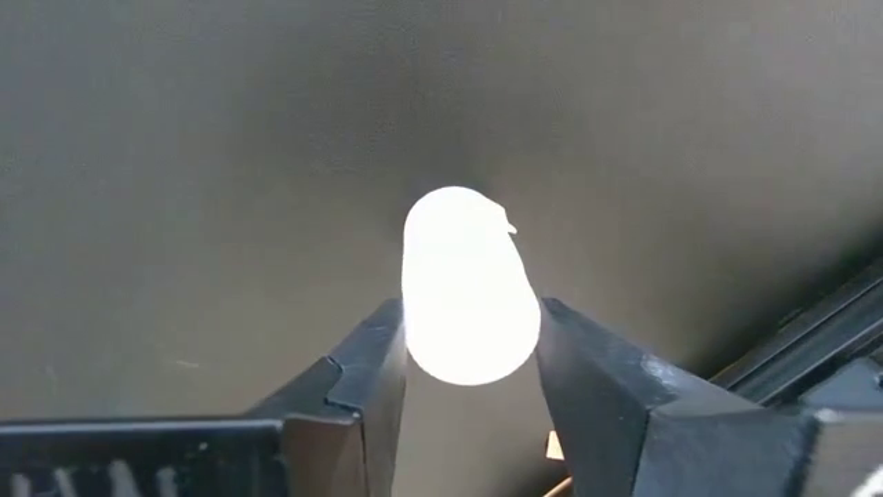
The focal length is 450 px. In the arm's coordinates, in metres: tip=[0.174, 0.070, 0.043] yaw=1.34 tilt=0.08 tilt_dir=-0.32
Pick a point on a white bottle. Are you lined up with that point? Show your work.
White bottle: pixel (469, 289)
Going straight down, the gripper lands at: (484, 325)
Offset right in the image ~ -0.004 m
Offset up in the image ~ 0.017 m
Image right, in the arm's axes = (cos(yaw), sin(yaw)) = (cos(1.34), sin(1.34)) = (0.229, 0.973)
Image up, in the arm's axes = (-sin(yaw), cos(yaw)) = (-0.973, 0.229)
Move = offset right * image right + offset up * image up = -0.004 * (0.229, 0.973) + 0.017 * (-0.973, 0.229) = (-0.017, 0.000) m
Goal = tip + move = (0.174, 0.070) + (-0.017, 0.000) = (0.157, 0.070) m
Length of the move = sqrt((-0.017)**2 + 0.000**2) = 0.017 m
Lined up (within 0.02 m)? 0.017 < 0.02, so yes
